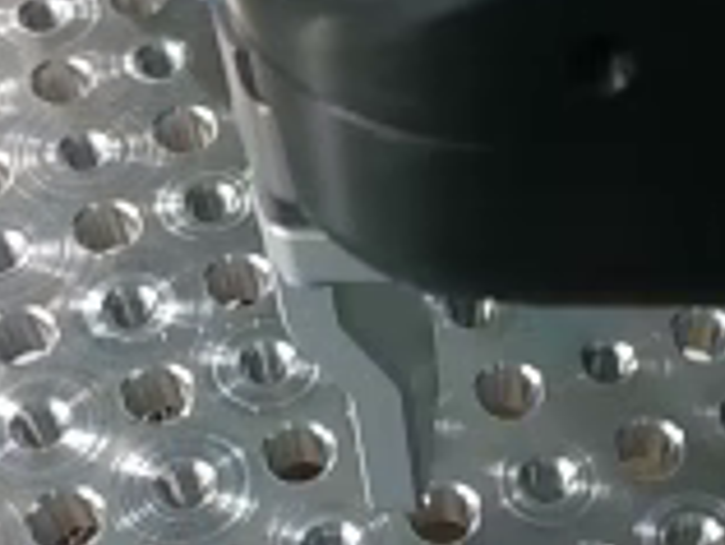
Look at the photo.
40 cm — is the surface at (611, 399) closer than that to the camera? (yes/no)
Yes
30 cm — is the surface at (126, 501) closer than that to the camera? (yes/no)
Yes
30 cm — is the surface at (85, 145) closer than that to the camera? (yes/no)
Yes
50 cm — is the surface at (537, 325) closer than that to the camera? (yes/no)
Yes
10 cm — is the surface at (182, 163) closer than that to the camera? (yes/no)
No
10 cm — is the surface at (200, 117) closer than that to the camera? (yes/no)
No
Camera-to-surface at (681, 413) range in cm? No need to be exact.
18 cm
